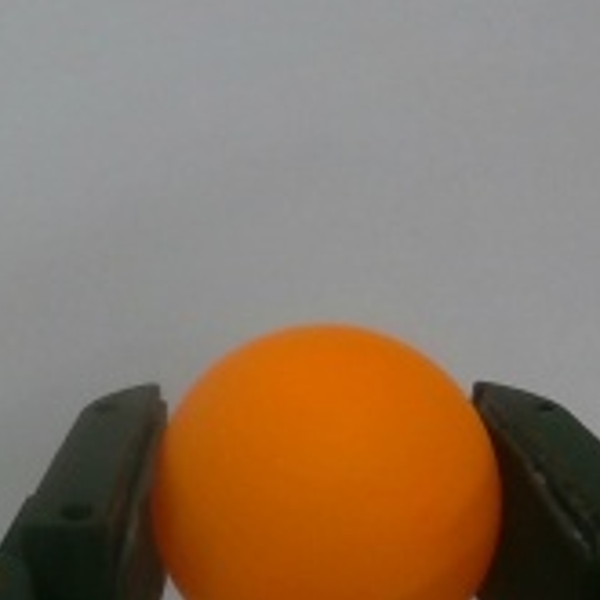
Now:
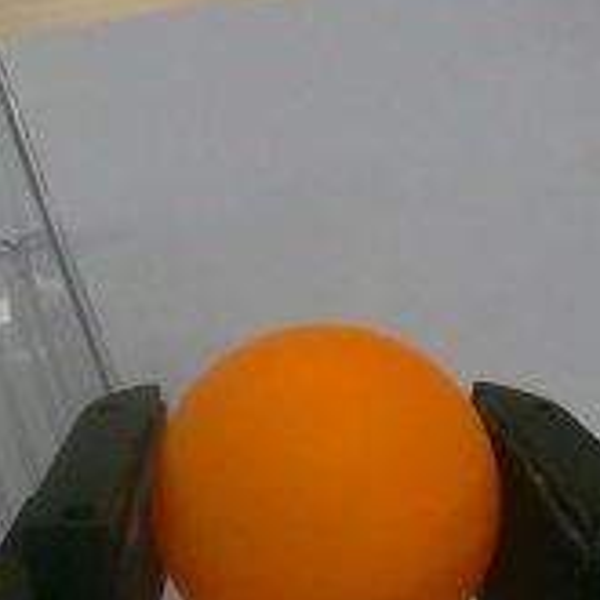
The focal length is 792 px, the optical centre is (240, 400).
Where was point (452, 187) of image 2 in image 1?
[197, 148]
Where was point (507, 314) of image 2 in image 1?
[265, 312]
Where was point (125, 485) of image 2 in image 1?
on the gripper
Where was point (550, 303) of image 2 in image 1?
[325, 291]
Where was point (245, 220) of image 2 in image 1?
out of view
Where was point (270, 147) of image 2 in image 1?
out of view
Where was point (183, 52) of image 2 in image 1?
out of view
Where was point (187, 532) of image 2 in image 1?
on the gripper
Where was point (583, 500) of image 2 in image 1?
on the gripper
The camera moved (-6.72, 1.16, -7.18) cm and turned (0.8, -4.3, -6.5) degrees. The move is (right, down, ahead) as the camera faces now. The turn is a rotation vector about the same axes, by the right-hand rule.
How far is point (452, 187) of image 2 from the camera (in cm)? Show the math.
Same point in image 1: (197, 148)
Lens distortion: small
With the camera's turn undone = (197, 148) rotated by (-0.8, 4.3, 6.5) degrees = (284, 160)
Parallax in x = 284 - 452 = -168 px
Pixels from centre = 284 - 240 = 44 px
Depth = (focal length * move right - pixels from centre * move ahead) / parallax = (792 * (-6.72) - 44 * (-7.18)) / (-168) = (-5322.24 - (-315.92)) / (-168) = -5006.32 / (-168) = 29.8 cm
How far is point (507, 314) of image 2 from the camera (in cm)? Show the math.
Same point in image 1: (265, 312)
Lens distortion: small
With the camera's turn undone = (265, 312) rotated by (-0.8, 4.3, 6.5) degrees = (334, 329)
Parallax in x = 334 - 507 = -173 px
Pixels from centre = 334 - 240 = 94 px
Depth = (focal length * move right - pixels from centre * move ahead) / parallax = (792 * (-6.72) - 94 * (-7.18)) / (-173) = (-5322.24 - (-674.92)) / (-173) = -4647.32 / (-173) = 26.9 cm
